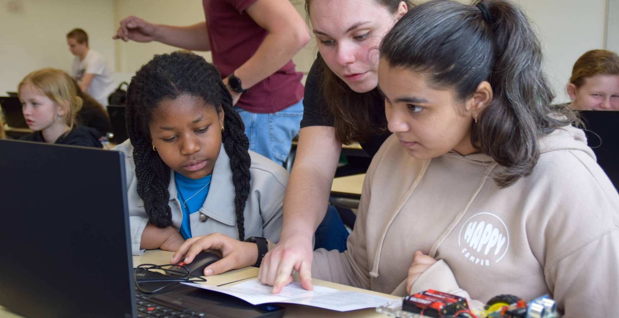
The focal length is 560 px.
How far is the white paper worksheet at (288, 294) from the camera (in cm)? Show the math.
Endpoints: (184, 284), (401, 301)
True size ~ 39.1 cm
Size in pixels = sqrt((401 - 184)**2 + (301 - 284)**2) = 218 px
Depth = focal length * true size / size in pixels = 560 * 39.1 / 218 = 100.4 cm
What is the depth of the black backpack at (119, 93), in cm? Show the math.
Endpoints: (121, 82), (121, 105)
True size ~ 24.0 cm
Size in pixels = 105 - 82 = 23 px
Depth = focal length * true size / size in pixels = 560 * 24.0 / 23 = 584.3 cm
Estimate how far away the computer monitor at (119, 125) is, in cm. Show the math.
Endpoints: (116, 105), (119, 144)
True size ~ 25.9 cm
Size in pixels = sqrt((119 - 116)**2 + (144 - 105)**2) = 39 px
Depth = focal length * true size / size in pixels = 560 * 25.9 / 39 = 371.9 cm
